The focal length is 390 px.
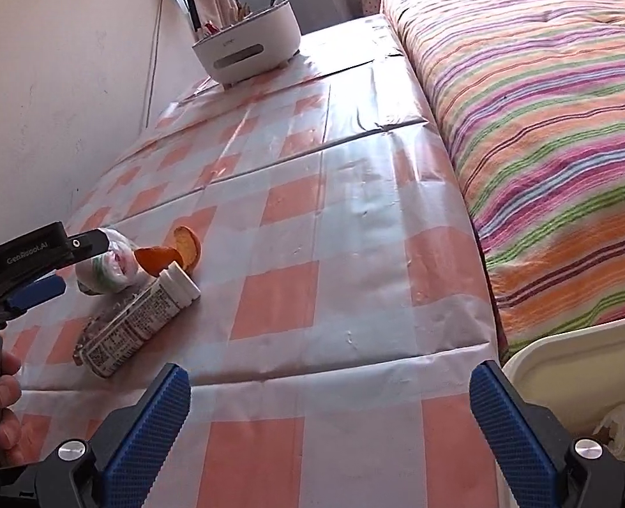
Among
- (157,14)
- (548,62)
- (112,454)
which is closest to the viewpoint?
(112,454)

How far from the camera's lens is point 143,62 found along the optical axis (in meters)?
1.094

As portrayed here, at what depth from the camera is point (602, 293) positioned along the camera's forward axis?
0.183m

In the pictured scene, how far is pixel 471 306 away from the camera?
0.612 feet

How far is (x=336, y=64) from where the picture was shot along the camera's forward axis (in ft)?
1.900

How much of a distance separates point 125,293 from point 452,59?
1.566 feet

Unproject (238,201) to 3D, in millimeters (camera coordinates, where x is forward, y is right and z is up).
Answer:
(365, -70, 49)

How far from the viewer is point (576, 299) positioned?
0.624ft

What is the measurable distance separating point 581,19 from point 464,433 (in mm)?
616

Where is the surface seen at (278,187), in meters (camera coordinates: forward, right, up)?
(0.353, -0.031, 0.060)

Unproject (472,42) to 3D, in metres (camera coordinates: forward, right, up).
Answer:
(0.461, 0.221, 0.300)

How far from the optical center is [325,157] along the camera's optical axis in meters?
0.361

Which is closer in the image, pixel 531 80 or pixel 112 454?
pixel 112 454

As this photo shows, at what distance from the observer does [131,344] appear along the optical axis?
253 mm

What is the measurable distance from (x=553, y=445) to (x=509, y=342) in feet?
0.492

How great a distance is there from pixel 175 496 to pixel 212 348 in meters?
0.097

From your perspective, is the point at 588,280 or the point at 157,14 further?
the point at 157,14

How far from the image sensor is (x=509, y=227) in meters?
0.241

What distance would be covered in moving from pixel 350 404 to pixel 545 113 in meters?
0.279

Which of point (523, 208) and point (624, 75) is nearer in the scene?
point (523, 208)

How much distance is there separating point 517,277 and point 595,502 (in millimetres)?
186

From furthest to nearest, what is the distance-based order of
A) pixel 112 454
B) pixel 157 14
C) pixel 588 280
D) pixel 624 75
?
1. pixel 157 14
2. pixel 624 75
3. pixel 588 280
4. pixel 112 454

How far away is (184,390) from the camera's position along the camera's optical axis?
0.107 metres
